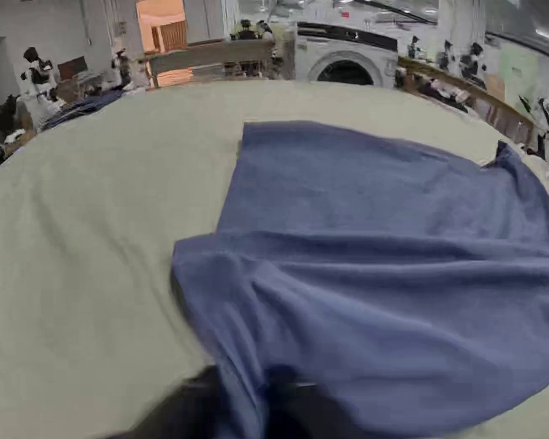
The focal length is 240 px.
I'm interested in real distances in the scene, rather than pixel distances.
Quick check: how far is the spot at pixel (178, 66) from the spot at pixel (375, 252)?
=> around 1544 mm
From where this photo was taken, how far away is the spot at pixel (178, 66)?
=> around 1201 mm
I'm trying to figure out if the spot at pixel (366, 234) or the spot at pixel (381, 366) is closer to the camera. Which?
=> the spot at pixel (381, 366)
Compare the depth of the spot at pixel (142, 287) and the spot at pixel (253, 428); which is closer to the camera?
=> the spot at pixel (253, 428)
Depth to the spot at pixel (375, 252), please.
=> around 162 mm
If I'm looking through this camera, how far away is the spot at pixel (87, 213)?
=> around 192 mm
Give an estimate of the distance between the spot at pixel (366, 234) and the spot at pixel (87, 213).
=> around 253 mm
